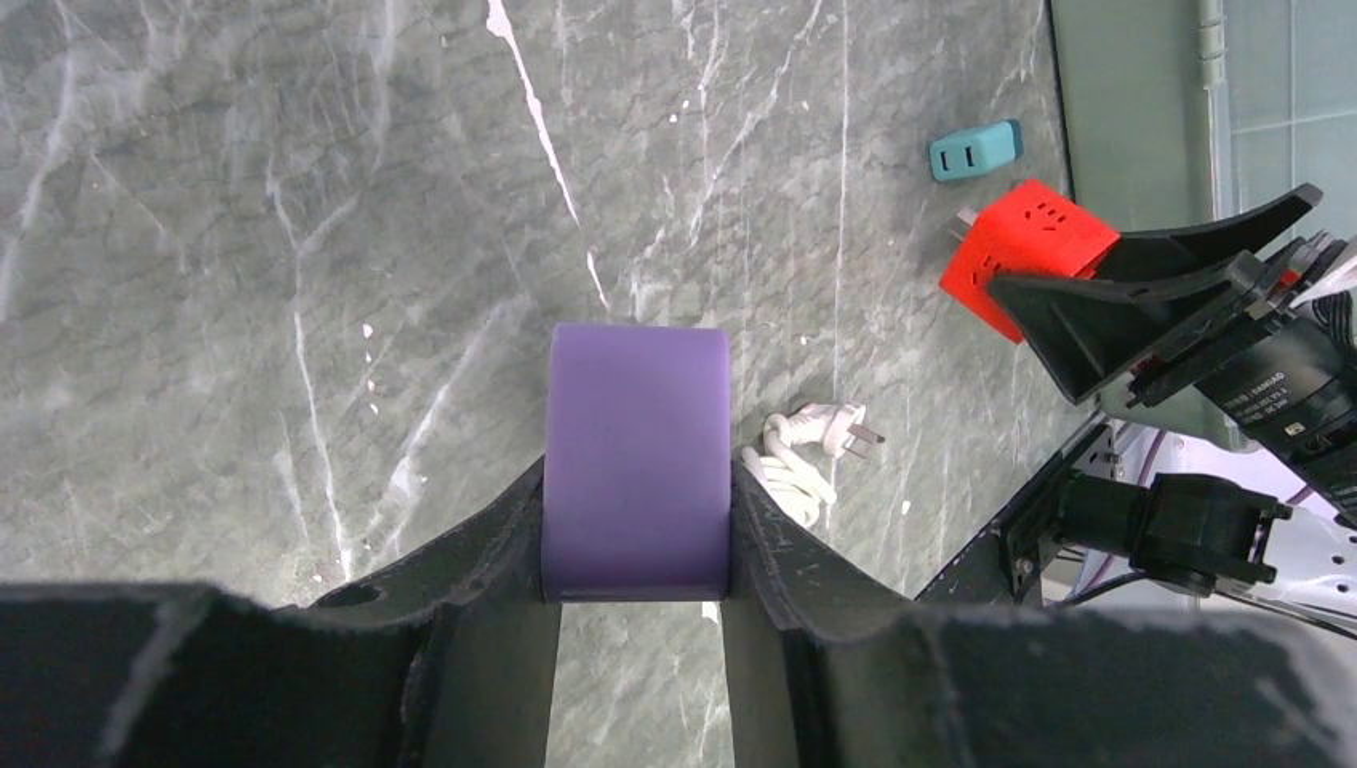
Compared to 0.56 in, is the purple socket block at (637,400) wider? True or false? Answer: True.
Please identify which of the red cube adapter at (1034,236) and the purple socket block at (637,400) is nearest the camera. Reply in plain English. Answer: Checking the red cube adapter at (1034,236) against the purple socket block at (637,400), the one with less depth is the purple socket block.
